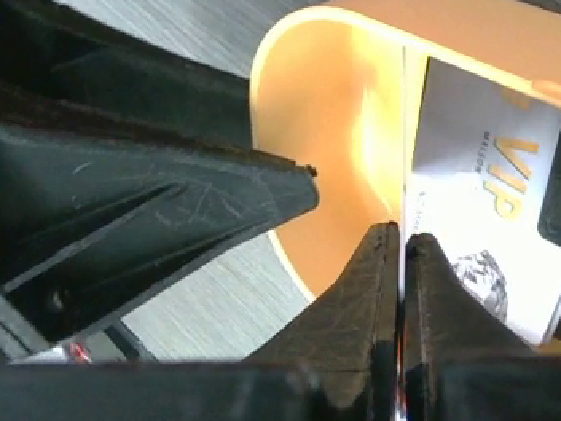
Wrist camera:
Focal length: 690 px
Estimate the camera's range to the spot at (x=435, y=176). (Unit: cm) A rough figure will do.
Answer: Maybe 19 centimeters.
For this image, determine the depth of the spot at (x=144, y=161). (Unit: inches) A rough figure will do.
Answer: Depth: 7 inches.
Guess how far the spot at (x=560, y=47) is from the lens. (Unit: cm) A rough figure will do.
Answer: About 13 centimeters from the camera.
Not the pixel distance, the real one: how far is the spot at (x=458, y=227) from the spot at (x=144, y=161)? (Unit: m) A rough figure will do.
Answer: Roughly 0.09 meters in a straight line.
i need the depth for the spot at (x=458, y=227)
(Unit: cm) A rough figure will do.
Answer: I'd say 19 centimeters.
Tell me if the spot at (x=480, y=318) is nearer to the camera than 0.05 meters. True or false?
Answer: false
